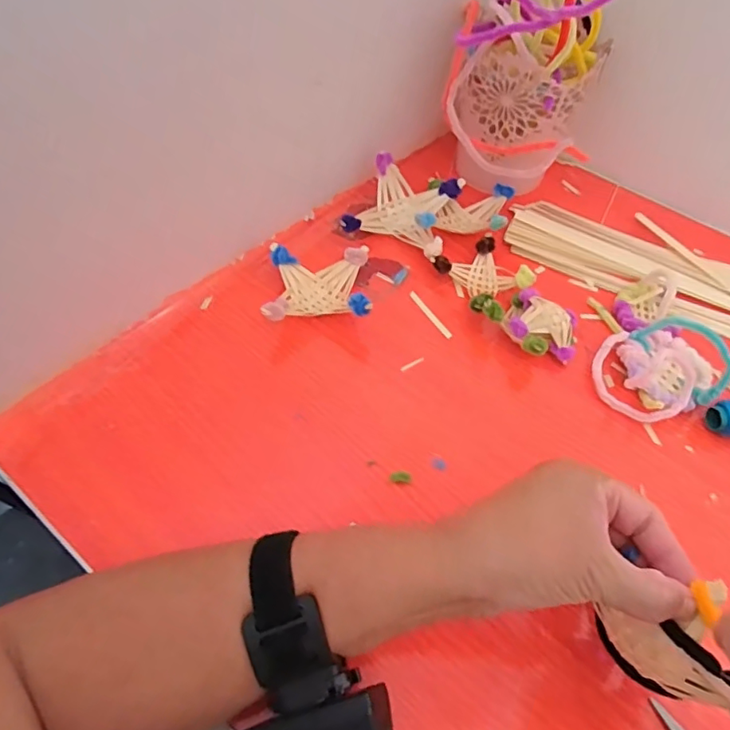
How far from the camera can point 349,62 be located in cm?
45.7

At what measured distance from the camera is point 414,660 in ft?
1.006

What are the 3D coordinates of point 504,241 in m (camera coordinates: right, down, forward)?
(0.133, -0.118, 0.507)

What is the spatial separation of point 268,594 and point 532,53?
456 mm

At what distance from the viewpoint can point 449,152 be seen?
0.588 meters

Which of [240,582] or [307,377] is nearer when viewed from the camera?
[240,582]

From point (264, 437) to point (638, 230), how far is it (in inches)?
16.31

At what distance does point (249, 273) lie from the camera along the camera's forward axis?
48.0 centimetres

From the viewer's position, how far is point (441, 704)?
29.6 centimetres

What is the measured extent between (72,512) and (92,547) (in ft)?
0.095

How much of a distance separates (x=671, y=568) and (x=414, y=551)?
123 millimetres

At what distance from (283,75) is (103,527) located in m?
0.358

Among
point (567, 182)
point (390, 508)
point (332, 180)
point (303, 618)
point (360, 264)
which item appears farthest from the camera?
point (567, 182)

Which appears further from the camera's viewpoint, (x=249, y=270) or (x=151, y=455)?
(x=249, y=270)

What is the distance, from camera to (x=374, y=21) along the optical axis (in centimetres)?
45.1

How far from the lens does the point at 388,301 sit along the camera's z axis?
0.468 m

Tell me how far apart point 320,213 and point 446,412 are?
239 mm

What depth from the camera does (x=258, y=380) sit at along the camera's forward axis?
16.78 inches

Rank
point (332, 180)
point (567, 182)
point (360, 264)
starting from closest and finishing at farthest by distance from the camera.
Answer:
point (360, 264)
point (332, 180)
point (567, 182)

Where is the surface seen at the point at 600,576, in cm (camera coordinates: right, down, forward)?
(10.4, 9.3, 23.4)

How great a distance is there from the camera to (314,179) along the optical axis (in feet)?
1.628

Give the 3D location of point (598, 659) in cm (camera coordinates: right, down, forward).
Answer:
(13.9, 17.5, 31.6)

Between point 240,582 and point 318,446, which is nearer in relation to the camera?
point 240,582
